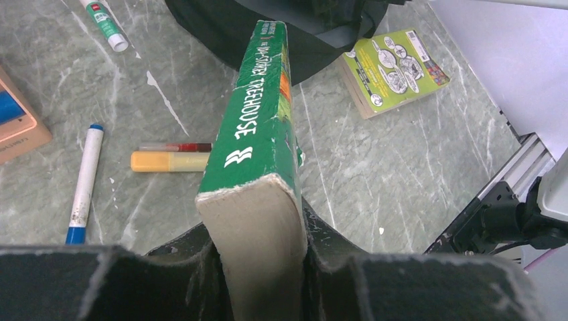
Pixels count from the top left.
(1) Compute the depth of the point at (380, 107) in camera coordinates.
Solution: 45.8 centimeters.
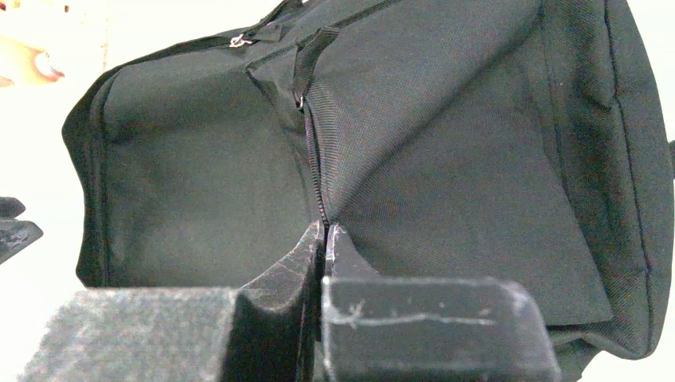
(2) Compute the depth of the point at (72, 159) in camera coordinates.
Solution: 28.1 centimeters.
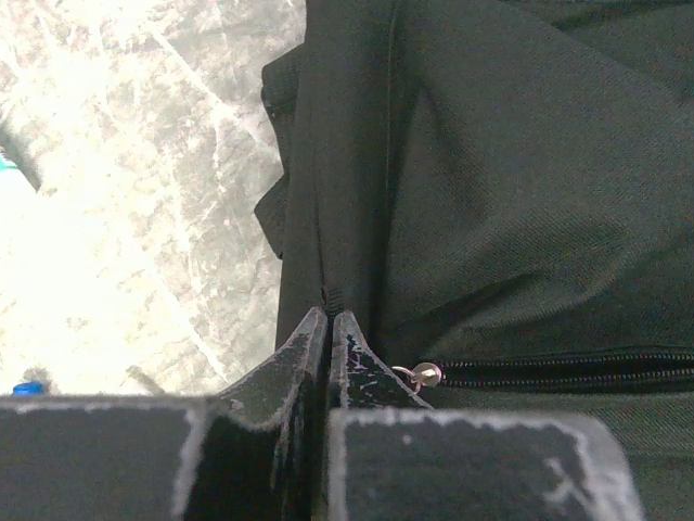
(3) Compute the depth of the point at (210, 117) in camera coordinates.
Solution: 24.7 centimeters.
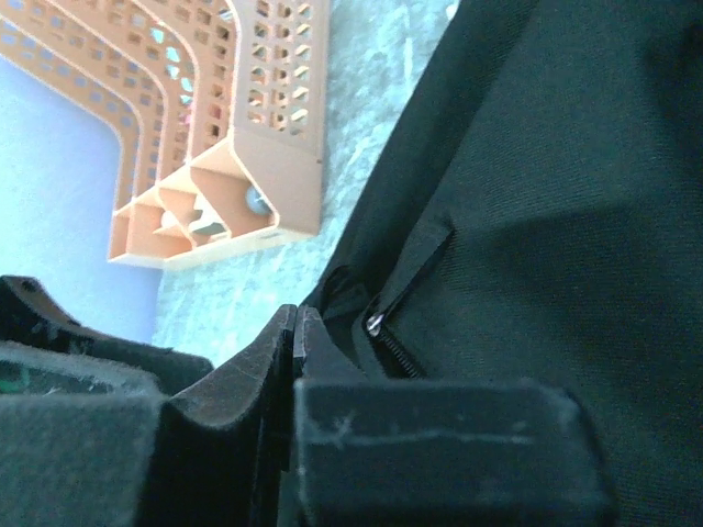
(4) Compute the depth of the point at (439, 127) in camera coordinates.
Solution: 18.7 centimeters.
